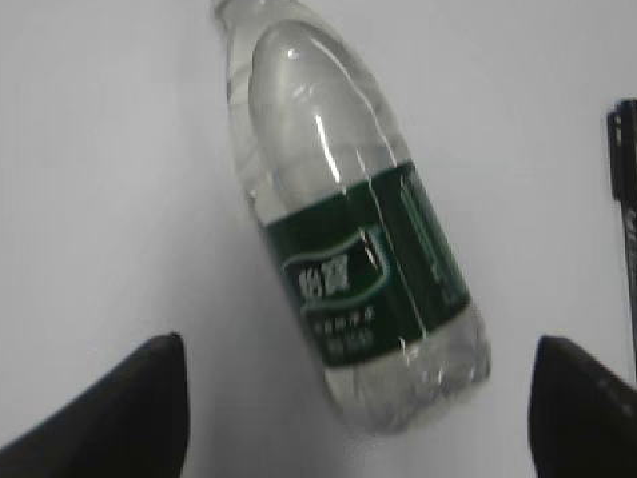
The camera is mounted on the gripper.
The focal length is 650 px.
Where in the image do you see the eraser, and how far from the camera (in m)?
eraser not visible
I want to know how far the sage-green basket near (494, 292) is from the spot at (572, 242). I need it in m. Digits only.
can't see any sage-green basket
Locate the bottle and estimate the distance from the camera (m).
(343, 247), 0.212 m
